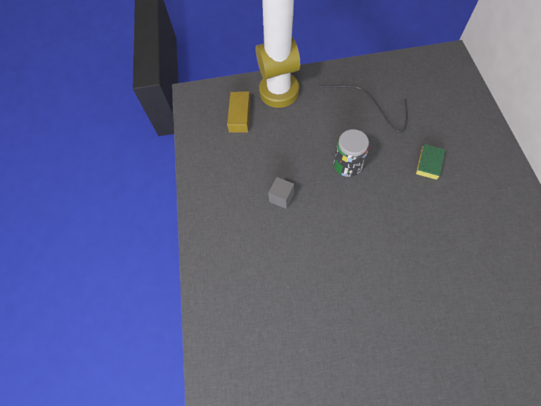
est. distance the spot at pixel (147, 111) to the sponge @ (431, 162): 161.0 cm.
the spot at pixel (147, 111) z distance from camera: 207.7 cm.
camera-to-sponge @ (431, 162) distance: 100.5 cm.
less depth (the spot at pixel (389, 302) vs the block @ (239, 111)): The spot at pixel (389, 302).
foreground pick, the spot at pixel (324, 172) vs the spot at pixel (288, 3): The spot at pixel (288, 3).
